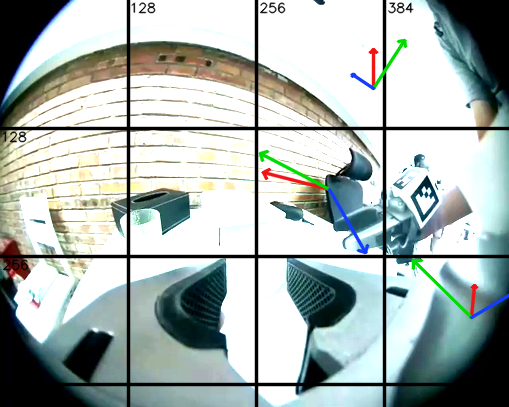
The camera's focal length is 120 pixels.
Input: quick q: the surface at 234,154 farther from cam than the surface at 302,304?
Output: Yes
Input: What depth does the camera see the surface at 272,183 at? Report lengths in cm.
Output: 61.8 centimetres
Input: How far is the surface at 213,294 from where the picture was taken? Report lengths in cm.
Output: 7.1 centimetres
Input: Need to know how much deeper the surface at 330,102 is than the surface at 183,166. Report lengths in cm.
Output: 11.8 centimetres
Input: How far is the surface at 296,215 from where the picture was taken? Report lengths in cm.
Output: 46.6 centimetres
